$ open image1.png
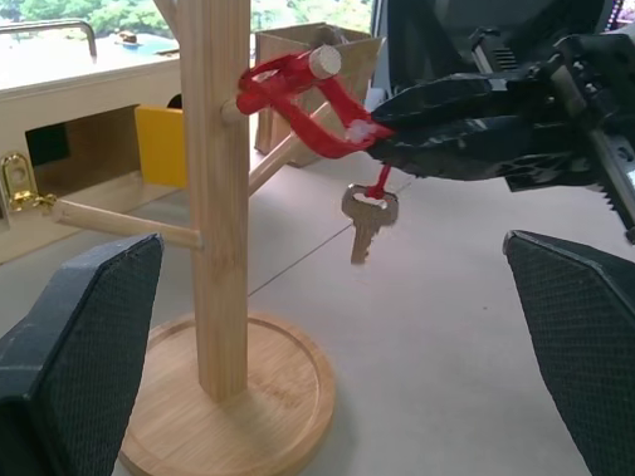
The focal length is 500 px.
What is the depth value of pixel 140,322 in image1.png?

0.087 metres

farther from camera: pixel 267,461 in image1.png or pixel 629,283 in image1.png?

pixel 267,461 in image1.png

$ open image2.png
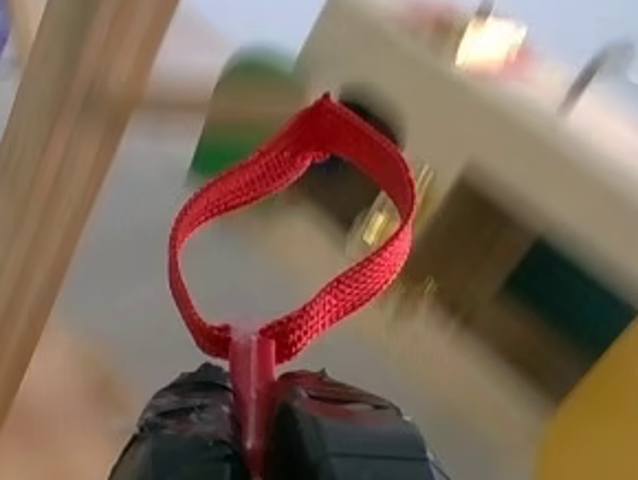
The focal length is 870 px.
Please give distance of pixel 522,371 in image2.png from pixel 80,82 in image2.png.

0.265 metres

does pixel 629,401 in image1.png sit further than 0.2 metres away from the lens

no

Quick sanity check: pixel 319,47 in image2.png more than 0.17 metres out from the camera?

yes

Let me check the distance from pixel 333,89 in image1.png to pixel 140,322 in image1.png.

0.105 metres

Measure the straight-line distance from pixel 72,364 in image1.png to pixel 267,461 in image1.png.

0.199 metres

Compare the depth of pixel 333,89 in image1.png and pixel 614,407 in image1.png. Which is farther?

pixel 333,89 in image1.png

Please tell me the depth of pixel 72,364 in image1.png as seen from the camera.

0.062 metres

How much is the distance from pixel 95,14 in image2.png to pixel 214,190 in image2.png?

0.083 metres

